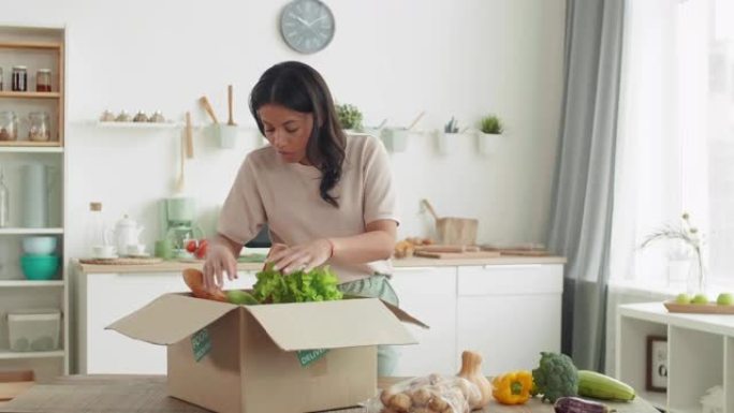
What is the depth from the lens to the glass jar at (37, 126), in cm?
457.4
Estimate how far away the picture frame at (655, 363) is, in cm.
411.7
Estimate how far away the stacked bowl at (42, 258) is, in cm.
454.7
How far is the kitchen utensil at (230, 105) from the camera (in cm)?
489.1
